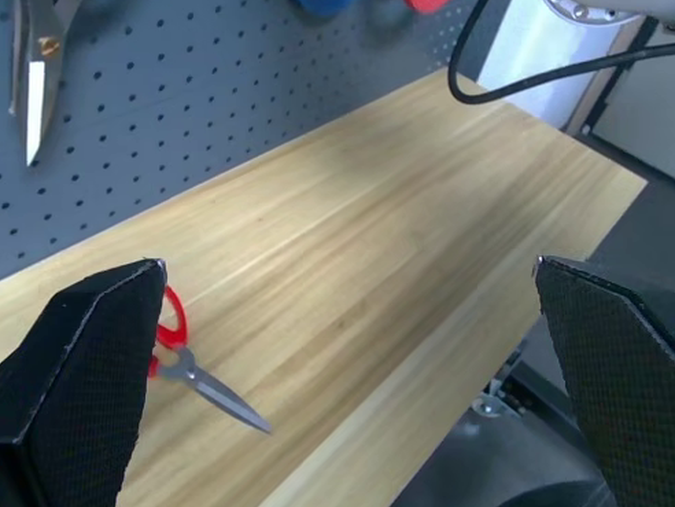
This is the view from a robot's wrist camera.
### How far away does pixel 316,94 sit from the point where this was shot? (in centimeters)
Approx. 52.4 cm.

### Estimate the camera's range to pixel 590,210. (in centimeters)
Approx. 56.8 cm.

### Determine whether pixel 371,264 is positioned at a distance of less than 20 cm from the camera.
No.

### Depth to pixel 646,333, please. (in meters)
Approx. 0.075 m.

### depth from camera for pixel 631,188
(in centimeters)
Approx. 62.0 cm.

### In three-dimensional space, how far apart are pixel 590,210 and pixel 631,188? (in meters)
Approx. 0.092 m.

